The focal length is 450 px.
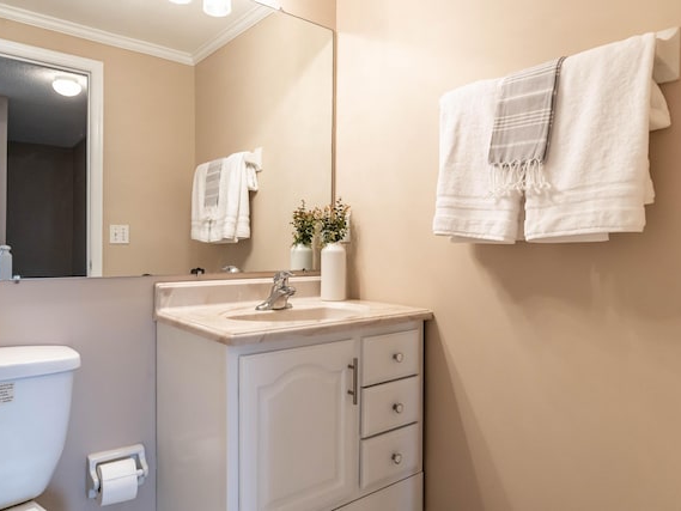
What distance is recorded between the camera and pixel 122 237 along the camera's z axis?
1358 millimetres

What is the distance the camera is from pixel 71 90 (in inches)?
50.0

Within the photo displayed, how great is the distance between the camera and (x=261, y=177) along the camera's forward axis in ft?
5.59

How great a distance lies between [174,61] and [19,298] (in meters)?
0.85

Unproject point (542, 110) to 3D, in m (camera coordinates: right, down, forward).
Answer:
(0.48, -0.35, 1.10)

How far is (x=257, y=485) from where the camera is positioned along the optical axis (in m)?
1.10

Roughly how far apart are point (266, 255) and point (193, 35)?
0.79 metres

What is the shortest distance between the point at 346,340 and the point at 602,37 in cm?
100

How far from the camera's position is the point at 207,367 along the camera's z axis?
3.74ft

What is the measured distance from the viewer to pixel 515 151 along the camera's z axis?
1.14 metres

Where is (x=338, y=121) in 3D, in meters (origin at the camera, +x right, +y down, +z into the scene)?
(-0.01, -0.54, 1.84)

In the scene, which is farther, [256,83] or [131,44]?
[256,83]

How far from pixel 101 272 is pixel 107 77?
0.58 m

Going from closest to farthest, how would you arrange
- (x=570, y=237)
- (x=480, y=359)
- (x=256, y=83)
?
1. (x=570, y=237)
2. (x=480, y=359)
3. (x=256, y=83)

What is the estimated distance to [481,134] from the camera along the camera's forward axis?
1.24m

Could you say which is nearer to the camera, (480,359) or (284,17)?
(480,359)

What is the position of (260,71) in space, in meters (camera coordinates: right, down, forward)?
(-0.30, -0.69, 1.70)

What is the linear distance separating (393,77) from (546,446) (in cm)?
126

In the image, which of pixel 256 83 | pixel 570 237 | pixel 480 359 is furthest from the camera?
pixel 256 83

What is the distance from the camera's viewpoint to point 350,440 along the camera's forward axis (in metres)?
1.29

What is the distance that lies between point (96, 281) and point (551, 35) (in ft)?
4.70

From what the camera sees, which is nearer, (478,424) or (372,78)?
(478,424)

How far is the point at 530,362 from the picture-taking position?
126 cm
